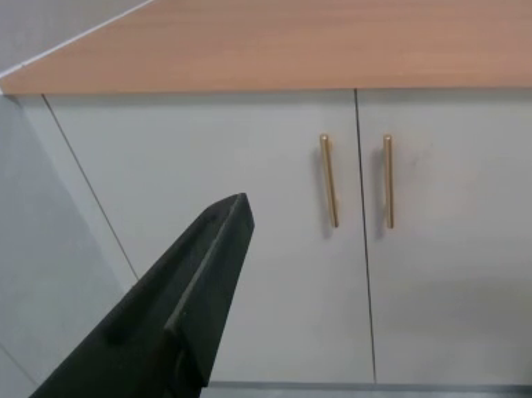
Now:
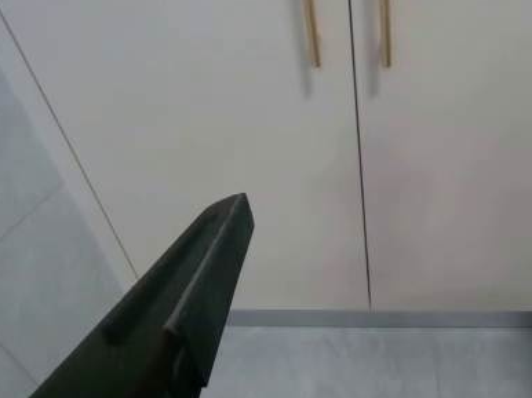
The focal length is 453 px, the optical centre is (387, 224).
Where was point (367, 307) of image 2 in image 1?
[372, 380]
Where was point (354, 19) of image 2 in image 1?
[365, 190]
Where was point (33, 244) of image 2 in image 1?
hidden
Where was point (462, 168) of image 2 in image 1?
[451, 286]
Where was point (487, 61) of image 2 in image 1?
[470, 217]
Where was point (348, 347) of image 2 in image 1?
out of view
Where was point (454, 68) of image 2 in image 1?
[444, 221]
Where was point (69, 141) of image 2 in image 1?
[130, 263]
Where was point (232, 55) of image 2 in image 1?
[267, 211]
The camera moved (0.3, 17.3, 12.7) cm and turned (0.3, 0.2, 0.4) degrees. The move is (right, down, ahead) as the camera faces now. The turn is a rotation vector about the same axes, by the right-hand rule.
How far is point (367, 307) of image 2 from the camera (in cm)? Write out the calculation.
Same point in image 1: (372, 380)
Lens distortion: small
With the camera's turn undone = (372, 380) rotated by (-0.3, -0.2, -0.4) degrees = (371, 383)
Shift in y = 383 - 307 = 76 px
Pixels from centre = 383 - 224 = 159 px
Depth = (focal length * move down - pixels from centre * move ahead) / shift = (453 * 17.3 - 159 * 12.7) / 76 = (7836.9 - 2019.3) / 76 = 5817.6 / 76 = 76.5 cm
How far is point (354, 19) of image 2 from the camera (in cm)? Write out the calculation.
Same point in image 1: (365, 190)
Lens distortion: small
With the camera's turn undone = (365, 190) rotated by (-0.3, -0.2, -0.4) degrees = (363, 193)
Shift in y = 193 - 19 = 174 px
Pixels from centre = 193 - 224 = -31 px
Depth = (focal length * move down - pixels from centre * move ahead) / shift = (453 * 17.3 - (-31) * 12.7) / 174 = (7836.9 - (-393.7)) / 174 = 8230.6 / 174 = 47.3 cm
